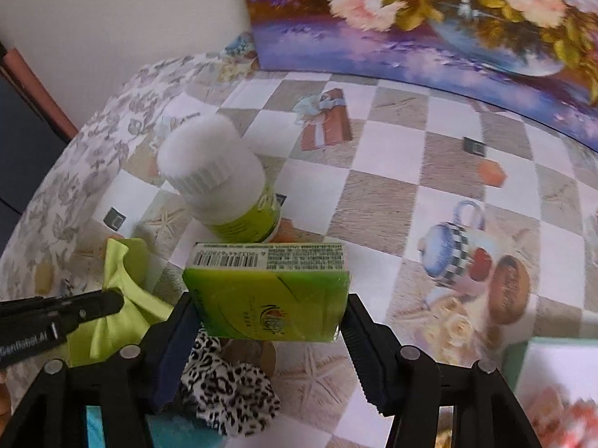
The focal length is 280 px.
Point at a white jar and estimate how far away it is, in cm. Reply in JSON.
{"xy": [221, 181], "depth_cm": 15.0}
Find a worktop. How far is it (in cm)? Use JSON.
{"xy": [389, 195], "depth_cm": 20.9}
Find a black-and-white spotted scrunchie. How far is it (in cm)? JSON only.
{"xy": [230, 399], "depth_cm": 14.2}
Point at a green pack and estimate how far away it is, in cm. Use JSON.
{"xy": [269, 294], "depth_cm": 10.1}
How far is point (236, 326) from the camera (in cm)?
11.2
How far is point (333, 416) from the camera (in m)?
0.146
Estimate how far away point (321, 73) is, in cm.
31.6
